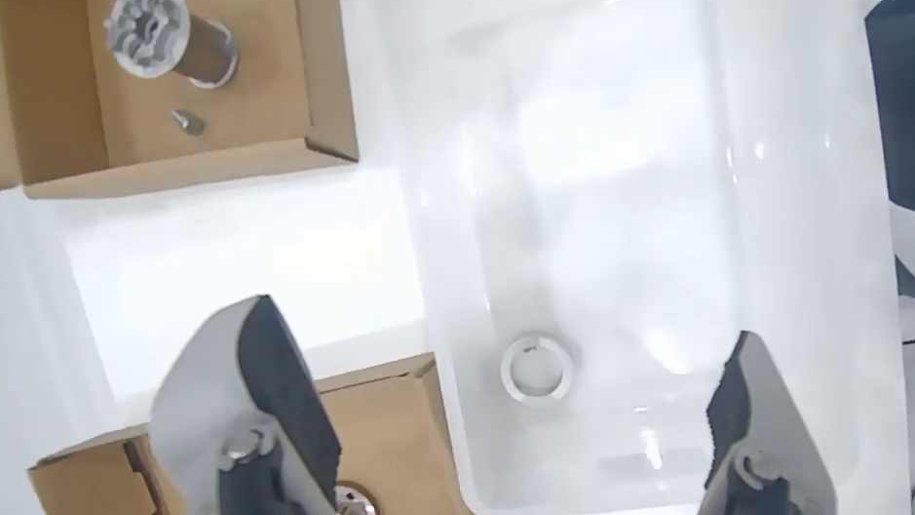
Question: Estimate the ribbed metal cylinder located at 158,32's real width, not how big it looks in the image.
Answer: ~2.0 in

Question: Find the distance between the ribbed metal cylinder located at 158,32 and the camera.
Answer: ~10.4 in

